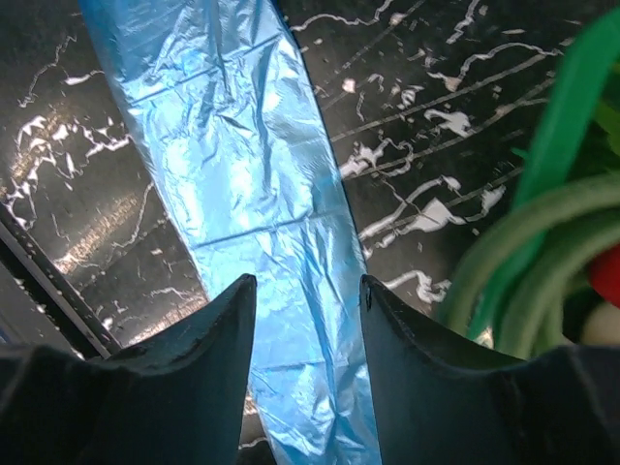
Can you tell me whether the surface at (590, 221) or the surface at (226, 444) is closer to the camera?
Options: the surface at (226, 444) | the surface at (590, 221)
the surface at (226, 444)
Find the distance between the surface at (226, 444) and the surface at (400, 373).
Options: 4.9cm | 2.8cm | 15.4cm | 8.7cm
4.9cm
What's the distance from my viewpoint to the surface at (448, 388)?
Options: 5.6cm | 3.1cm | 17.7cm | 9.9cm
5.6cm
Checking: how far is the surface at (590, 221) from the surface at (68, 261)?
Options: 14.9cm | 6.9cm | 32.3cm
32.3cm
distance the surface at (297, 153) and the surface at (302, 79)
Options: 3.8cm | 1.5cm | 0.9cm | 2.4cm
3.8cm
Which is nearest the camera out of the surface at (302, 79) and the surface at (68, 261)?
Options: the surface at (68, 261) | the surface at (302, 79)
the surface at (302, 79)
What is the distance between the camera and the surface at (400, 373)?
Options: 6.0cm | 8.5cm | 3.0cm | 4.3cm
8.5cm
